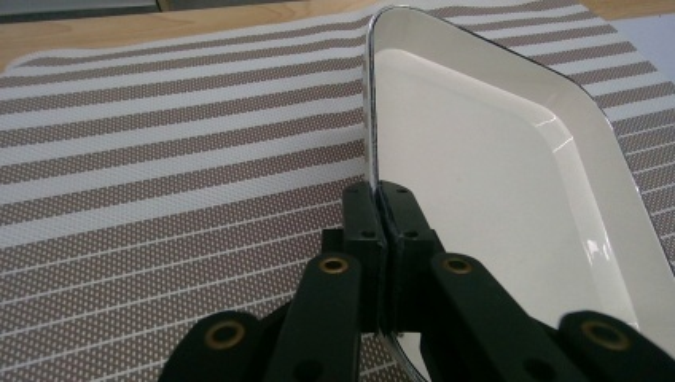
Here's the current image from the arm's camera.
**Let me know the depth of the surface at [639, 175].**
It's 201 millimeters away.

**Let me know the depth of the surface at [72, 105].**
It's 191 millimeters away.

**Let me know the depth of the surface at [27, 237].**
It's 151 millimeters away.

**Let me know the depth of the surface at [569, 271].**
It's 160 millimeters away.

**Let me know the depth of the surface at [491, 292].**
It's 62 millimeters away.

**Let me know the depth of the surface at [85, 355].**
It's 130 millimeters away.

